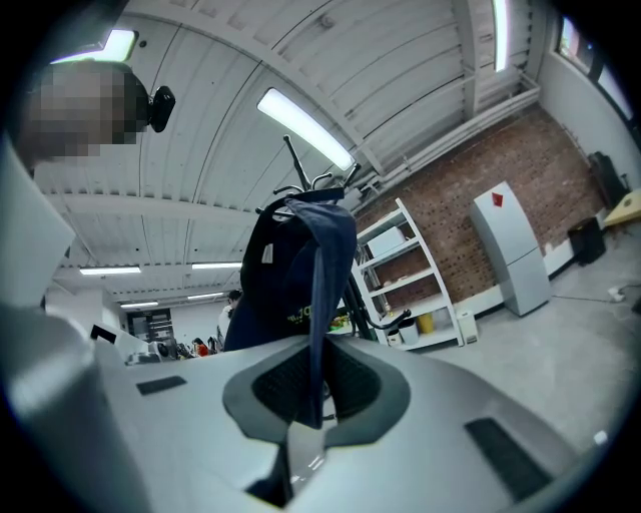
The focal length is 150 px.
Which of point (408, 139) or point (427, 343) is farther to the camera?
point (408, 139)

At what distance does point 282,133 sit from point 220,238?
7.466 feet

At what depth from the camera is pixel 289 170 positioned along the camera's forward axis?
1879mm

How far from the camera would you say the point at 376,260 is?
200.1 cm

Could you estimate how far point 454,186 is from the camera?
177.7cm

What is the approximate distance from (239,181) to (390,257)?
246.0cm

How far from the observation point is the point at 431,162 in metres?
1.96

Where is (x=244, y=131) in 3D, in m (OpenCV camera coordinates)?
(-0.780, -1.298, 1.156)

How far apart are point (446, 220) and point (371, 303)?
5.652 feet

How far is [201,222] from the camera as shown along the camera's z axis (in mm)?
2042

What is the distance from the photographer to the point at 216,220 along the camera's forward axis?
1.90 m

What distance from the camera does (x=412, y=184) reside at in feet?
7.21

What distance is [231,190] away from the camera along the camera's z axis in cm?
179.4

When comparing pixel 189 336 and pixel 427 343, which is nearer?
pixel 427 343

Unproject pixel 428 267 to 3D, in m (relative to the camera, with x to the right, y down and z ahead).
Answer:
(1.647, 0.108, 2.066)

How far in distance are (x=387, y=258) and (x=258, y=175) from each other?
7.299 feet

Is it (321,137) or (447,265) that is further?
(447,265)
